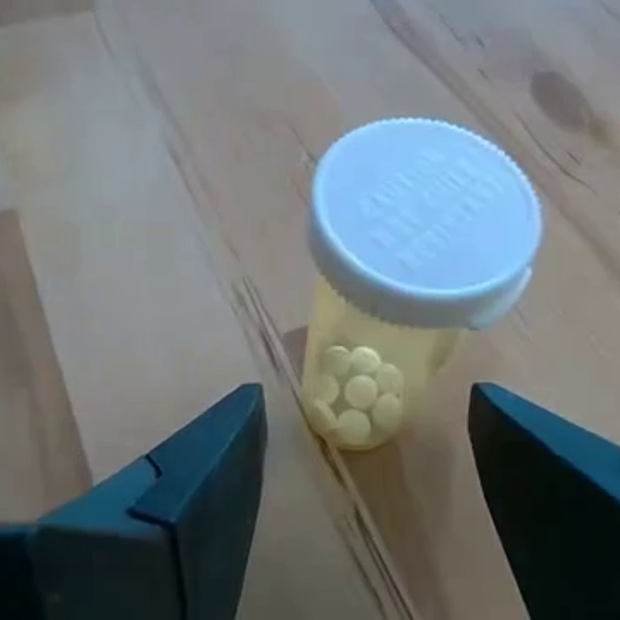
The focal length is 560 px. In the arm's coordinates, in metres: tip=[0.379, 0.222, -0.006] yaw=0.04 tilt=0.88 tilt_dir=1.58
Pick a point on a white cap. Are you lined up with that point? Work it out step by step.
White cap: pixel (424, 235)
Where the gripper would land if lowered straight down: (376, 404)
Offset right in the picture ≈ -0.002 m
Offset up in the picture ≈ -0.003 m
Picture right, in the arm's axes = (cos(yaw), sin(yaw)) = (cos(0.04), sin(0.04)) = (0.999, 0.040)
Picture up, in the arm's axes = (-sin(yaw), cos(yaw)) = (-0.040, 0.999)
Move = offset right · picture right + offset up · picture up = -0.002 · (0.999, 0.040) + (-0.003) · (-0.040, 0.999) = (-0.002, -0.003) m
Goal = tip + move = (0.379, 0.222) + (-0.002, -0.003) = (0.377, 0.219) m
Length of the move = √((-0.002)² + (-0.003)²) = 0.004 m
Lined up (within 0.02 m)? 0.004 < 0.02, so yes
